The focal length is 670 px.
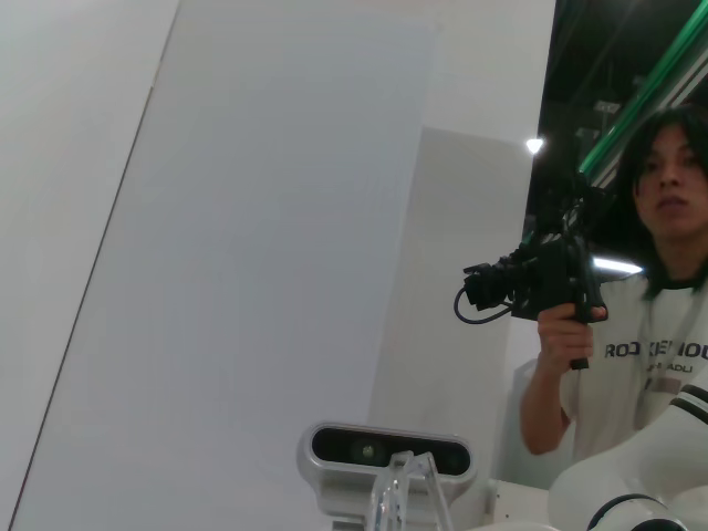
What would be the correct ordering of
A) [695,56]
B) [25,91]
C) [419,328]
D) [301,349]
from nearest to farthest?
1. [25,91]
2. [301,349]
3. [419,328]
4. [695,56]

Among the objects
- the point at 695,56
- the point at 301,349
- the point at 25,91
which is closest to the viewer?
the point at 25,91

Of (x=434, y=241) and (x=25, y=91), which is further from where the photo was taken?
(x=434, y=241)

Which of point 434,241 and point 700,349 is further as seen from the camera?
point 434,241

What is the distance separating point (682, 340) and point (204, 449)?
30.03 inches

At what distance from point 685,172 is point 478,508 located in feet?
3.519

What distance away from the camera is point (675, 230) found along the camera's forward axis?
1.104 meters

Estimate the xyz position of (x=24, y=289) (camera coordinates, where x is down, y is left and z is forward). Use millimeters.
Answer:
(22, 345, 729)

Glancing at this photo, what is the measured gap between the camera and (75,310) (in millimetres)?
847

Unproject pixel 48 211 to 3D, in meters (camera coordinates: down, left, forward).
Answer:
(-0.062, 0.326, 0.742)

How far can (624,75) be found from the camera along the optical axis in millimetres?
4668

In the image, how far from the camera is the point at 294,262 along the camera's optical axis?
905 millimetres

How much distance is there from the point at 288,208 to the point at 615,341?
2.086 feet

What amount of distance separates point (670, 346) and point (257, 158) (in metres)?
0.723

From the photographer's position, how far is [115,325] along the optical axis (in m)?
0.855

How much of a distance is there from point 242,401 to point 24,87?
431 millimetres

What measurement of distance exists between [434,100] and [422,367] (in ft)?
2.584

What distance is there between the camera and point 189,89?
37.47 inches

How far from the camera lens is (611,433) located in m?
1.130

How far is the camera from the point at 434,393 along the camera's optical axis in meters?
1.777

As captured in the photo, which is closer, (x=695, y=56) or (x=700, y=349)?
(x=700, y=349)

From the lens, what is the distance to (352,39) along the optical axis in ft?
3.280

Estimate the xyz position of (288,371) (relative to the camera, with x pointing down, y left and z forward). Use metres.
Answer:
(0.132, 0.075, 0.866)
